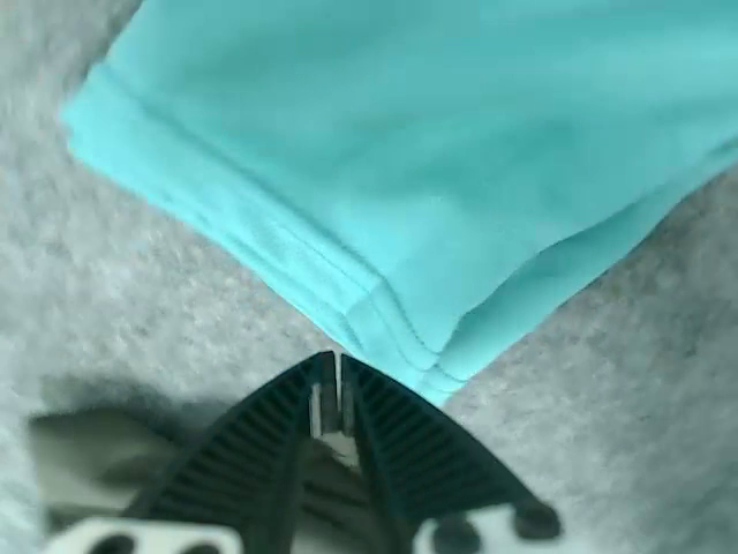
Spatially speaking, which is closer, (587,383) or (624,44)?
(624,44)

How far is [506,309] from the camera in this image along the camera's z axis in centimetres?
17.9

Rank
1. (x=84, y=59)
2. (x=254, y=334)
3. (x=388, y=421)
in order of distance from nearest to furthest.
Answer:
(x=388, y=421)
(x=84, y=59)
(x=254, y=334)

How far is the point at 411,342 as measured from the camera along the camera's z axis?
7.02 inches

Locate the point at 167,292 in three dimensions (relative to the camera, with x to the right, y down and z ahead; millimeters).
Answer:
(-69, 5, 181)

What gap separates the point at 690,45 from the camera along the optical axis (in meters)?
0.153

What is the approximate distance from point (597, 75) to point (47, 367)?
21.1cm

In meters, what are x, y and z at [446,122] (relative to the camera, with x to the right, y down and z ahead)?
(0.024, -0.047, 0.158)

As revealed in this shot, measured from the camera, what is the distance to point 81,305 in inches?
7.17

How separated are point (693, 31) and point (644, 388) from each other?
125 millimetres

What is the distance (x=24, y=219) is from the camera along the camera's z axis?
0.170m

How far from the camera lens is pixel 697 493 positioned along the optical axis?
22.3 cm

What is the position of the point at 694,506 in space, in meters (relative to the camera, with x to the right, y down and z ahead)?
(0.143, 0.099, 0.226)

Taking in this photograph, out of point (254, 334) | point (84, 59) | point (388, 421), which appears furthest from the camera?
point (254, 334)

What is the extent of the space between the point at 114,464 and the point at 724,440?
0.233 meters

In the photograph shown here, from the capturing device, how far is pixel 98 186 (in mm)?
166

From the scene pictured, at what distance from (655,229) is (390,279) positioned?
0.090 meters

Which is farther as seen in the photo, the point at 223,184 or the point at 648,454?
the point at 648,454

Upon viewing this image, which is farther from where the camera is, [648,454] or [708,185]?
[648,454]

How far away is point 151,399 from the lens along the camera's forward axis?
197mm

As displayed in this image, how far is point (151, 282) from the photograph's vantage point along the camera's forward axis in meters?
0.179

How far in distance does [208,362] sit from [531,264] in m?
0.120

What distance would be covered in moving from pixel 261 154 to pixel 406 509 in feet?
0.382
